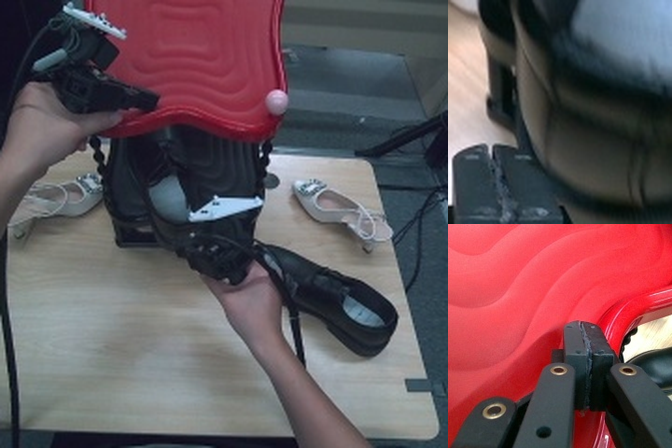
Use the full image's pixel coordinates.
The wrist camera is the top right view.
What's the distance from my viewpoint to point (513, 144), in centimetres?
30.7 centimetres from the camera.

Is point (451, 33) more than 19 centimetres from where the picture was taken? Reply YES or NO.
YES

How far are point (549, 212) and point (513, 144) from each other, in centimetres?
roughly 22.7 centimetres

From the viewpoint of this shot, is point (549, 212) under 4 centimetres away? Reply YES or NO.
NO

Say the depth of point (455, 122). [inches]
Point (455, 122) sits about 12.5 inches away.

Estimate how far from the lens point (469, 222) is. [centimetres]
Looks like 7.8 centimetres.

